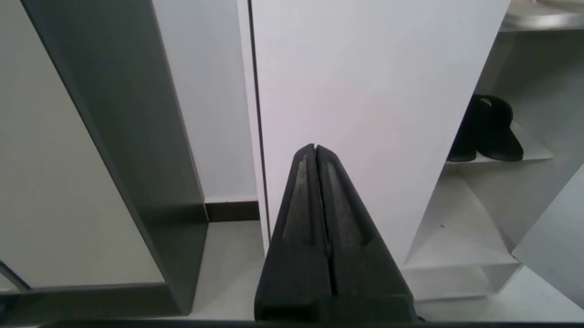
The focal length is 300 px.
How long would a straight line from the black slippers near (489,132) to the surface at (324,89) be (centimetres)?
around 36.6 centimetres

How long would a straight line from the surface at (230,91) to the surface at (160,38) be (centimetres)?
around 15.3 centimetres

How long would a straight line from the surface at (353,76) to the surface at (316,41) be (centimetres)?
around 5.5 centimetres

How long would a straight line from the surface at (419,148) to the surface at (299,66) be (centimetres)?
around 19.3 centimetres

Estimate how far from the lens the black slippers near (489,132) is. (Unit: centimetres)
around 52.0 centimetres

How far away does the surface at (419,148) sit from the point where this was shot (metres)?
around 0.387 metres

